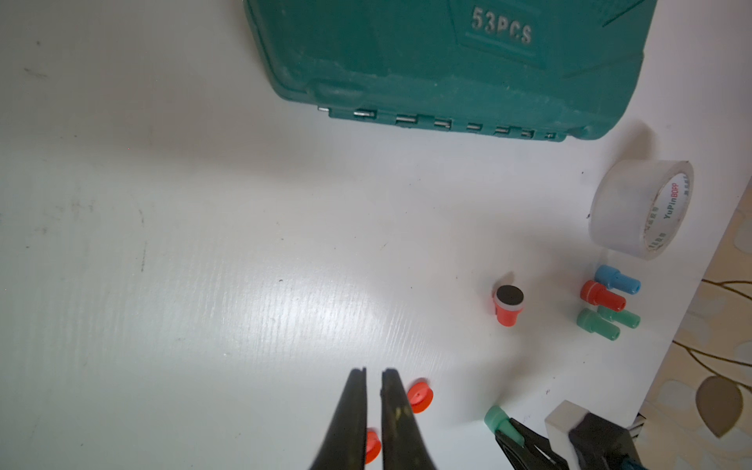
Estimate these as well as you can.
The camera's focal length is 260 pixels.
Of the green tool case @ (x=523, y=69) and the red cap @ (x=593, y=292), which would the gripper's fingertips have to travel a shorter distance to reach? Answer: The green tool case.
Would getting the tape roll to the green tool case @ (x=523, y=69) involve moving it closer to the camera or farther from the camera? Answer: Closer.
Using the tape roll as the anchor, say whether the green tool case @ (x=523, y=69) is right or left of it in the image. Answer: Left.
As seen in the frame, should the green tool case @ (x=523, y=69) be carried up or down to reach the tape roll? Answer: Down.
